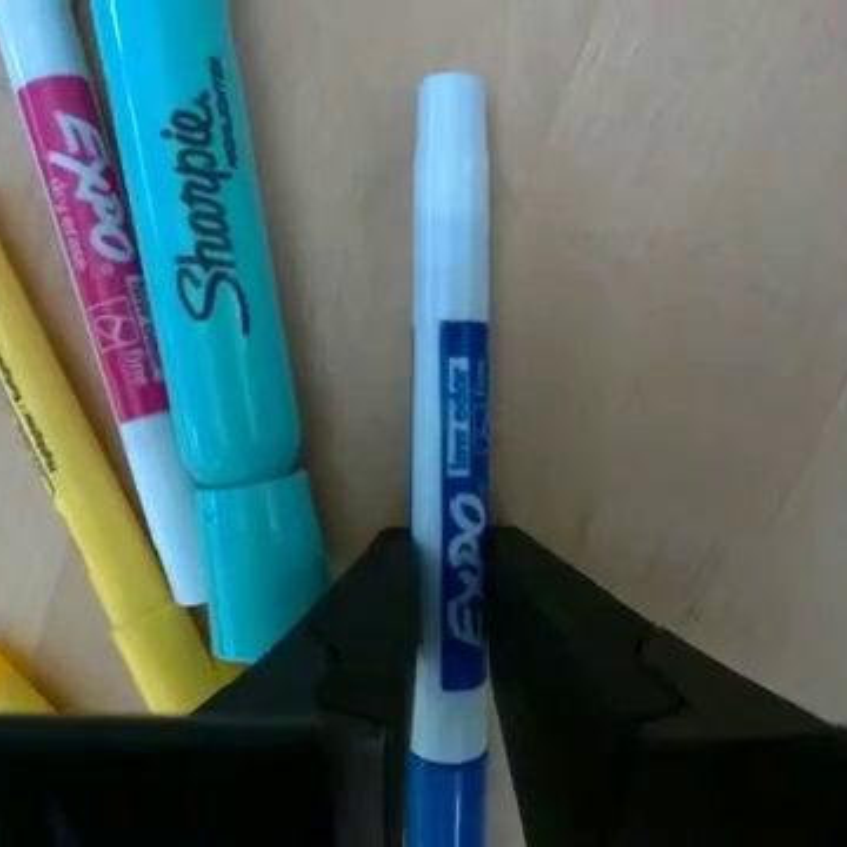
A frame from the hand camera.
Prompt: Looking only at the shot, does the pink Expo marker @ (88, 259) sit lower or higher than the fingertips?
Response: higher

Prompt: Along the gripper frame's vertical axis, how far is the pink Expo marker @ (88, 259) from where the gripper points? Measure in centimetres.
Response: up 4 cm

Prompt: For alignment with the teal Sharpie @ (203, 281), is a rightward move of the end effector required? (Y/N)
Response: N

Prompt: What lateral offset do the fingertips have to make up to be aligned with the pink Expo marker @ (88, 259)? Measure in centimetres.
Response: left 5 cm

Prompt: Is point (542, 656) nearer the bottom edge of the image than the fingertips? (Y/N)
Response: Y

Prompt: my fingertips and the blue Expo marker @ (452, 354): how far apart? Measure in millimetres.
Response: about 32 mm

